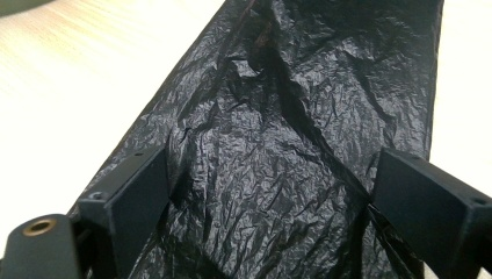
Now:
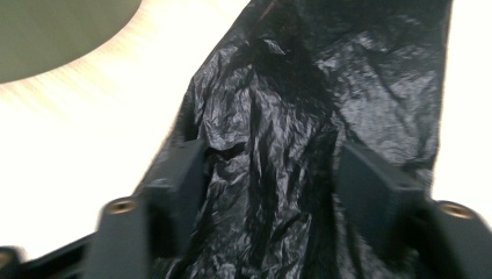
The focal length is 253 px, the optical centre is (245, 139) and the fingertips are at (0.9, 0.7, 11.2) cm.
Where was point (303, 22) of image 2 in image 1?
[281, 29]
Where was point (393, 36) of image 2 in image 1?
[382, 41]
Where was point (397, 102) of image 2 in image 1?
[385, 122]
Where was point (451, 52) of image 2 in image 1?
[441, 66]
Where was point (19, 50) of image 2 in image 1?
out of view
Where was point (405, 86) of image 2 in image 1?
[394, 103]
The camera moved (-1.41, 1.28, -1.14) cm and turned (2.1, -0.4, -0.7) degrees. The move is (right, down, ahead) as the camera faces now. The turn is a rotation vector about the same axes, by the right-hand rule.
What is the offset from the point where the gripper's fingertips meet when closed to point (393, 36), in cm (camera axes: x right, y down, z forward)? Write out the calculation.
Same point in image 1: (382, 41)
Lens distortion: small
Corrected for the turn = (382, 41) rotated by (-2.1, 0.4, 0.7) degrees = (384, 53)
Parallax in y = 53 − 36 = 17 px
Pixels from centre = 53 − 139 = -86 px
Depth = (focal length × move down − pixels from centre × move ahead) ÷ parallax = (253 × 1.28 − (-86) × (-1.14)) ÷ 17 = (323.84 − 98.04) ÷ 17 = 225.8 ÷ 17 = 13.3 cm
Right of the camera = (x − centre x) × depth ÷ focal length = (393 − 245) × 13.3 ÷ 253 = 7.8 cm
Down from the camera = (y − centre y) × depth ÷ focal length = (36 − 139) × 13.3 ÷ 253 = -5.4 cm
From the fingertips = (right, down, depth) − fingertips = (7.8, -5.4, 13.3) − (0.9, 0.7, 11.2) = (6.9, -6.1, 2.1) cm
Between the fingers? no
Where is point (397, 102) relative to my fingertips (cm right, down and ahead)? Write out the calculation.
Same point in image 1: (385, 122)
Lens distortion: small
Corrected for the turn = (385, 122) rotated by (-2.1, 0.4, 0.7) degrees = (387, 133)
Parallax in y = 133 − 102 = 31 px
Pixels from centre = 133 − 139 = -6 px
Depth = (focal length × move down − pixels from centre × move ahead) ÷ parallax = (253 × 1.28 − (-6) × (-1.14)) ÷ 31 = (323.84 − 6.84) ÷ 31 = 317 ÷ 31 = 10.2 cm
Right of the camera = (x − centre x) × depth ÷ focal length = (397 − 245) × 10.2 ÷ 253 = 6.1 cm
Down from the camera = (y − centre y) × depth ÷ focal length = (102 − 139) × 10.2 ÷ 253 = -1.5 cm
From the fingertips = (right, down, depth) − fingertips = (6.1, -1.5, 10.2) − (0.9, 0.7, 11.2) = (5.2, -2.2, -1.0) cm
Between the fingers? no
